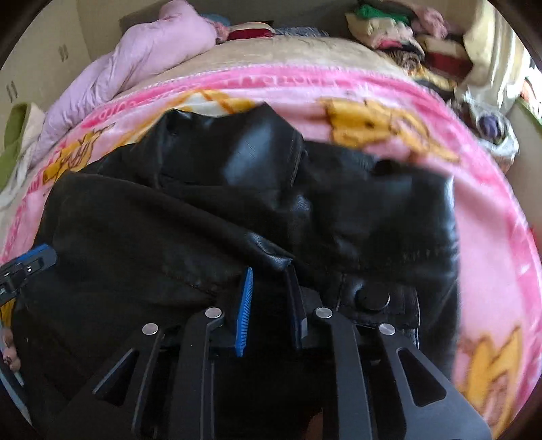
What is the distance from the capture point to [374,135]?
0.20m

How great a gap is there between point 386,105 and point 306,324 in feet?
1.23

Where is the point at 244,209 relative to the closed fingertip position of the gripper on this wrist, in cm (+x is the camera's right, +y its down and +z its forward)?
(-1.7, -4.5, 0.2)

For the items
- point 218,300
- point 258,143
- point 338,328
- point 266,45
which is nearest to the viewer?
point 338,328

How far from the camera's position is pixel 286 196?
0.14 m

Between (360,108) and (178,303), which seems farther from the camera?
(360,108)

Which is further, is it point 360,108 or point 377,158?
point 360,108

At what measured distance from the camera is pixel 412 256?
3.94 inches

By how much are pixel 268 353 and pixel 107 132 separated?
1.416ft

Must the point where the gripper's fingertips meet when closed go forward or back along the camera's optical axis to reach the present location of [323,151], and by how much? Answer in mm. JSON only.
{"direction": "forward", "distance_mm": 45}

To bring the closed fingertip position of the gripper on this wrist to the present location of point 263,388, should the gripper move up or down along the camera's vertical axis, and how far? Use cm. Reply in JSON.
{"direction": "down", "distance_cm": 4.2}

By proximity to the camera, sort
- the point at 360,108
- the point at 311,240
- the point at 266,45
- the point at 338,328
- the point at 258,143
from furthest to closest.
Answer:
the point at 266,45 → the point at 360,108 → the point at 258,143 → the point at 311,240 → the point at 338,328

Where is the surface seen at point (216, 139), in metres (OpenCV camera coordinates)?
(-0.050, -0.077, 0.180)

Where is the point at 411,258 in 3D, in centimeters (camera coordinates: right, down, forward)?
(8.3, 2.1, 10.0)

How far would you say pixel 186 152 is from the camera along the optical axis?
0.18 m

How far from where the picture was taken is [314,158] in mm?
167

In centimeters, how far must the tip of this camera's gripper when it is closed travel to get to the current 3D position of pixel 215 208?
5.8

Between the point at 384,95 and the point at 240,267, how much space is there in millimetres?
412

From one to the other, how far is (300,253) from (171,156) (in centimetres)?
15.3

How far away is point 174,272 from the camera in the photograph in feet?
0.36

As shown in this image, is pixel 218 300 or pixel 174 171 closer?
pixel 218 300

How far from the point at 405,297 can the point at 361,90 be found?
15.08 inches

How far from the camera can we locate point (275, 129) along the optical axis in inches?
6.81

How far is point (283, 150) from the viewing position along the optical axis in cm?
16.4

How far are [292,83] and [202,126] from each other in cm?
21.2

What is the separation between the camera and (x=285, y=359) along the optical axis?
0.09 metres

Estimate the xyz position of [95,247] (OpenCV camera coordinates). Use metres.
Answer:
(-0.133, 0.019, 0.116)
